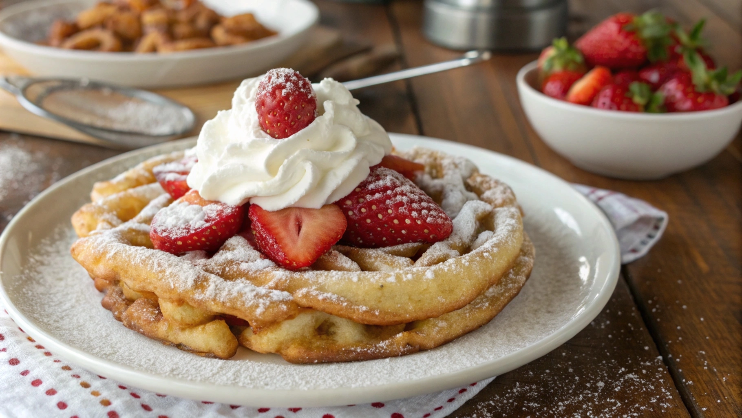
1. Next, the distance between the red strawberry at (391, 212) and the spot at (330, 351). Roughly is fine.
6 centimetres.
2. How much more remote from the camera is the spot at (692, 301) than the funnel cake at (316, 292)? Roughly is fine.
9 centimetres.
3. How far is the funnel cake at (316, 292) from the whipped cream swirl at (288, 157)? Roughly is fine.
6 centimetres.
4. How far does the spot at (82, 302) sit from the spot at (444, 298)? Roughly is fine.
14 centimetres.
